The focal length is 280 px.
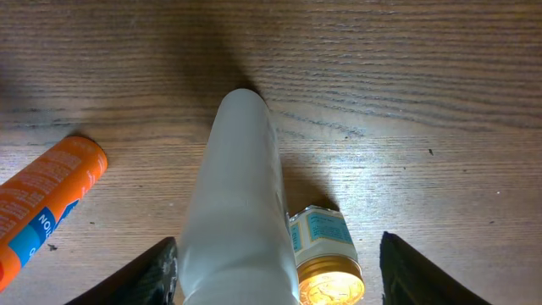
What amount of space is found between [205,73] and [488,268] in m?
0.267

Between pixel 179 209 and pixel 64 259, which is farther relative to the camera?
pixel 64 259

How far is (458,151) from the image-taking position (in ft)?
0.548

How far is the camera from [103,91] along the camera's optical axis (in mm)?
142

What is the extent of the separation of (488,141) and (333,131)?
0.316 feet

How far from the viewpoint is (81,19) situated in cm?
12.5

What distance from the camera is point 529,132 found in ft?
0.533

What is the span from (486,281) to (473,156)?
0.459ft

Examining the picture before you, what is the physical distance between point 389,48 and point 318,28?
3.8cm

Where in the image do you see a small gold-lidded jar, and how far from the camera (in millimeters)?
[326, 249], 151 millimeters

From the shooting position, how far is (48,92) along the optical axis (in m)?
0.141

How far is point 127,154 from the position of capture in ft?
0.527

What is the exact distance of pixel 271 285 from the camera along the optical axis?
0.205 feet

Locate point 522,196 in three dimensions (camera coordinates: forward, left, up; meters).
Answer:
(0.187, -0.174, -0.031)

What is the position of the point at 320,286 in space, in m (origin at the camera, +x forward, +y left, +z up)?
(0.145, -0.028, -0.072)

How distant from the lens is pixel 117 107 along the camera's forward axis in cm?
14.6

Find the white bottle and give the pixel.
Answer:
(237, 203)

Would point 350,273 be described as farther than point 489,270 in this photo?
No
